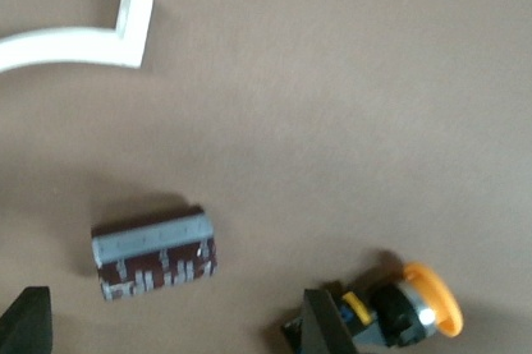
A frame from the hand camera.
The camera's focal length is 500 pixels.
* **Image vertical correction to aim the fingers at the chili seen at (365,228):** not in view
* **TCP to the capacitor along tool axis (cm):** 2.3
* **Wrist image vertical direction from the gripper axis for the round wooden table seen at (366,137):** not found
